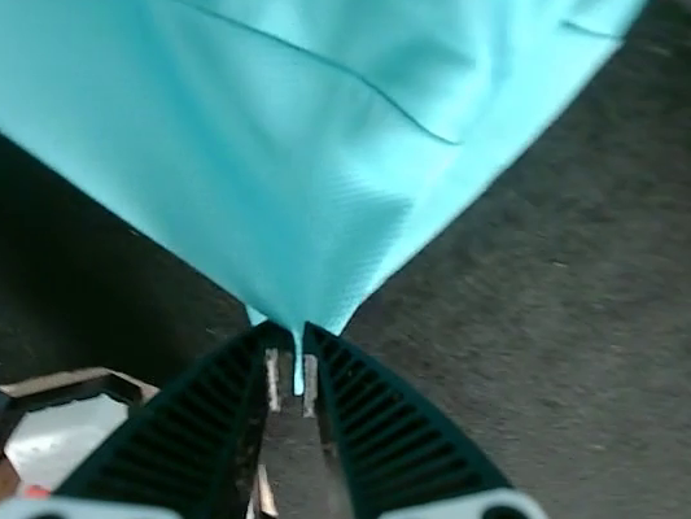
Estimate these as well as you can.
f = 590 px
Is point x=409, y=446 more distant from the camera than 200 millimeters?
no
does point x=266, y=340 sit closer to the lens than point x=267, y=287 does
yes
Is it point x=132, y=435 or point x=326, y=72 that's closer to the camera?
point x=132, y=435
